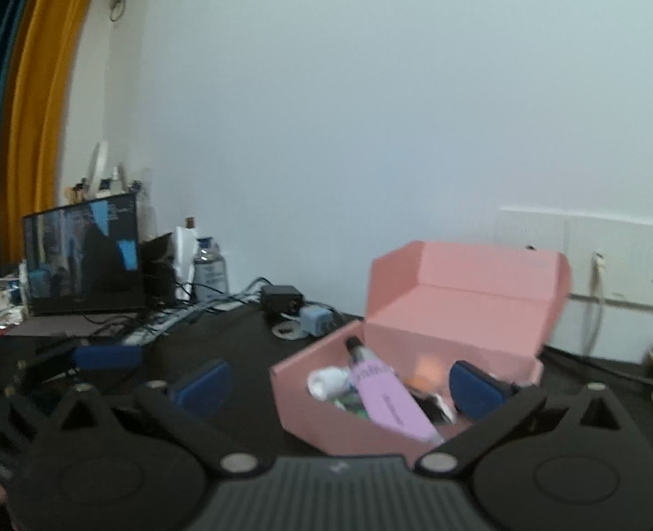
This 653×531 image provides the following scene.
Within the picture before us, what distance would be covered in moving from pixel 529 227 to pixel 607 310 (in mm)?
140

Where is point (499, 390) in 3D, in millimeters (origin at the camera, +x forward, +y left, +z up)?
(87, -52, -37)

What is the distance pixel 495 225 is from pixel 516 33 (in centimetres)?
25.2

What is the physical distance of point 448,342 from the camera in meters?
0.271

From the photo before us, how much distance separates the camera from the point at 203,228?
0.768 m

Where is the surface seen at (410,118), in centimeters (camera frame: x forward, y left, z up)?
(41.2, -11.0, 19.7)

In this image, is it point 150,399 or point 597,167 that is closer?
point 150,399

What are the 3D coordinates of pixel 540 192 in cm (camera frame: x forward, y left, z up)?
(32.7, -24.5, 8.8)

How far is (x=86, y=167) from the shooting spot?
1.188 meters

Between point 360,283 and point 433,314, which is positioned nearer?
point 433,314

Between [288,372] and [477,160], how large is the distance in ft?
1.056

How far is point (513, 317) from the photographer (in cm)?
28.3

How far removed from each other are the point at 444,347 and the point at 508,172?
22.6 centimetres

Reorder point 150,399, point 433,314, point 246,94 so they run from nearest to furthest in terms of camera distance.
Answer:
point 150,399 → point 433,314 → point 246,94

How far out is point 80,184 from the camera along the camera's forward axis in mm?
1005

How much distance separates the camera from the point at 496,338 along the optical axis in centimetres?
25.8

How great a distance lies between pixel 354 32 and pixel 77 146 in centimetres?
138.8

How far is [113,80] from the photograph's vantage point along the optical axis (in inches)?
43.21

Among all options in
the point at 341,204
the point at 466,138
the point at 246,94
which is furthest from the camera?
the point at 246,94

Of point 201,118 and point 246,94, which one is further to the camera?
point 201,118

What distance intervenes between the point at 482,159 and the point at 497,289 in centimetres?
15.8

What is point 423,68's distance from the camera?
383mm

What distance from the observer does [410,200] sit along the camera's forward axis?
438 millimetres
